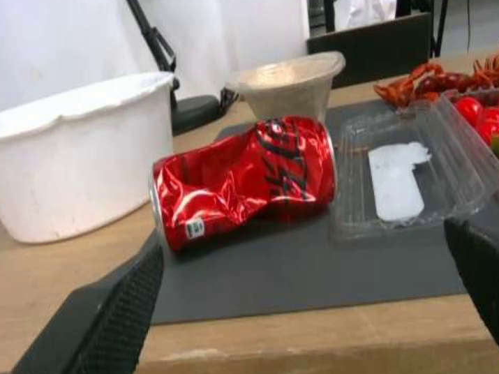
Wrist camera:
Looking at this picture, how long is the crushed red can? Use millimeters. 135 millimetres.
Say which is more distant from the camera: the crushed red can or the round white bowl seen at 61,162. The round white bowl.
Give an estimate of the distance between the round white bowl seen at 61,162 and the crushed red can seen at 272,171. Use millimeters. 195 millimetres.
